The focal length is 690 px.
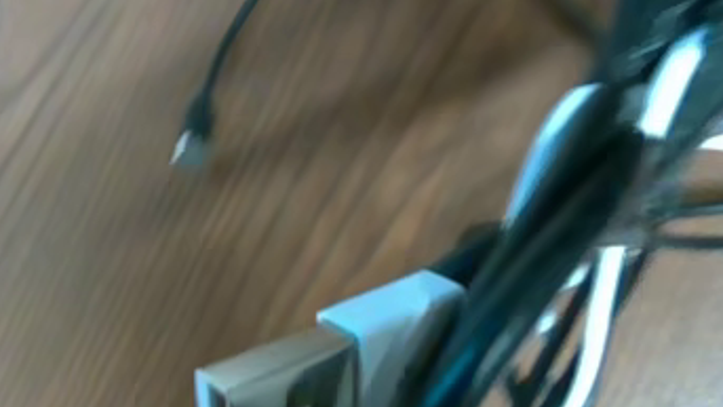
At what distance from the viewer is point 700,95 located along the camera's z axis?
0.083 metres

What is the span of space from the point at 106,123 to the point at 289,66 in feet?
0.326

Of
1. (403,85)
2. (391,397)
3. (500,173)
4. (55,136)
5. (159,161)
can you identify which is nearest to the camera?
(391,397)

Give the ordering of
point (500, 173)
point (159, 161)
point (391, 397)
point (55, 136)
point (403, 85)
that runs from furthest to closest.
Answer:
point (55, 136) > point (159, 161) > point (403, 85) > point (500, 173) > point (391, 397)

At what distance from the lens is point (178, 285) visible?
307mm

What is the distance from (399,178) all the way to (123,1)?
179mm

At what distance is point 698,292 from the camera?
248mm

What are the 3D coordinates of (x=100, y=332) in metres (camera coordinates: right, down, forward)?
(-0.122, 0.060, 0.313)

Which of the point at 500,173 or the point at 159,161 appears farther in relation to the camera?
the point at 159,161

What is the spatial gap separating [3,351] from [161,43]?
0.558 feet

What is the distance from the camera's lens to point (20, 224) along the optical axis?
1.116 feet

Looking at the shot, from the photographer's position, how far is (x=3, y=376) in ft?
1.060

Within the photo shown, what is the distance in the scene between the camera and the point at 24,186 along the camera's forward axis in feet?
1.131

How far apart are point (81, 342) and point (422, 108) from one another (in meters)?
0.191

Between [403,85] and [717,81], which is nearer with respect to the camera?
[717,81]

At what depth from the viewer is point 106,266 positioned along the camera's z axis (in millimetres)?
320

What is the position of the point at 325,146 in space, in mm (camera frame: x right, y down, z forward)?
(-16, -25, 302)

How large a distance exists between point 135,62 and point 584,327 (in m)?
0.244

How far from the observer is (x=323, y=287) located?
0.288 m

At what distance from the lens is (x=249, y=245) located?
11.87 inches

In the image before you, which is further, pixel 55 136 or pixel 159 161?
pixel 55 136

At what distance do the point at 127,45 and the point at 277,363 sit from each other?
312 mm

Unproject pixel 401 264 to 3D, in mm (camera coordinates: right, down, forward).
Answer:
(16, 25, 280)
